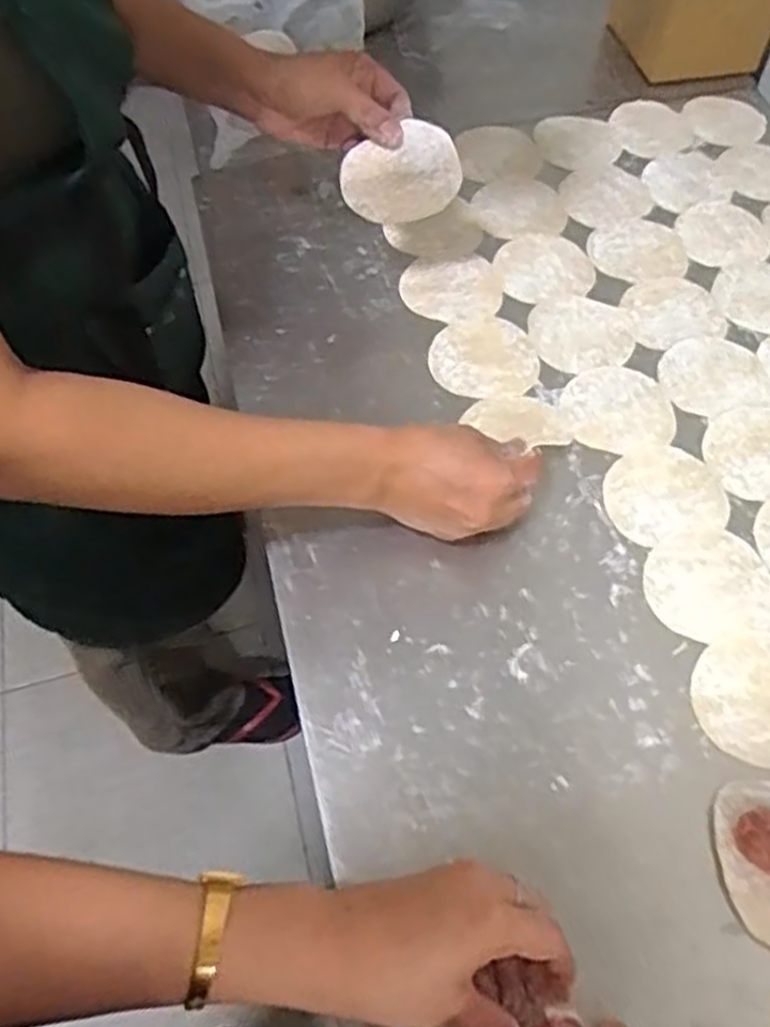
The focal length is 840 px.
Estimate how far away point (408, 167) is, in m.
0.617
